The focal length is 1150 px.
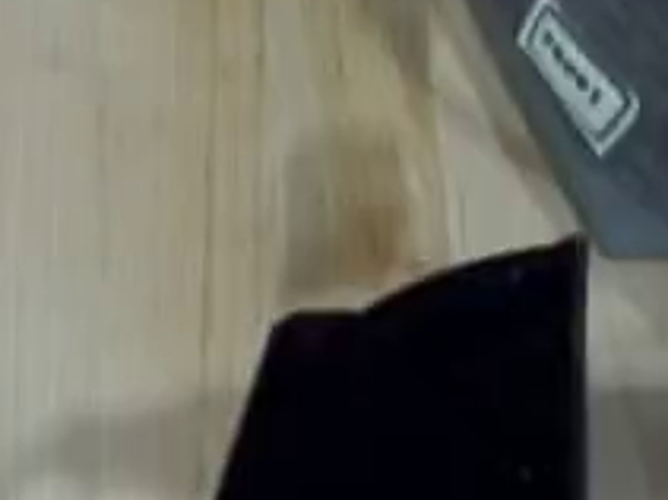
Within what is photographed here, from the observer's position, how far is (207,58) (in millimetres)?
337

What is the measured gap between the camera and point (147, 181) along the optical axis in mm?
330

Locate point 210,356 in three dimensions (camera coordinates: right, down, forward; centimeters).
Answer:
(-3.0, 2.7, 31.6)

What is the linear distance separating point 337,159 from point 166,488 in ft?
0.312

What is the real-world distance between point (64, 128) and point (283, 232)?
67 mm

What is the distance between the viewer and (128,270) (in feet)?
1.067

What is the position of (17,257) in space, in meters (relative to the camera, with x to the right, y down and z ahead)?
(-0.081, 0.001, 0.330)

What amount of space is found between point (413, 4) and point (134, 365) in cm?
12.4

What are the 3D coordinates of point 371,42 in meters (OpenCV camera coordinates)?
(0.011, -0.059, 0.332)

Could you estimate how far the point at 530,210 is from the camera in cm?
31.3

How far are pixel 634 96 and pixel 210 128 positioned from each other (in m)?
0.124

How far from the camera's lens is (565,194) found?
311 mm

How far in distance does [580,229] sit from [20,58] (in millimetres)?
163

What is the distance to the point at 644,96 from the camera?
25.9 centimetres

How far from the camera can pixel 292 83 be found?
0.332 meters

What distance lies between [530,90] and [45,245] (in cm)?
13.5

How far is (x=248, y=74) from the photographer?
334 millimetres

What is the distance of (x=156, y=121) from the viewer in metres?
0.334
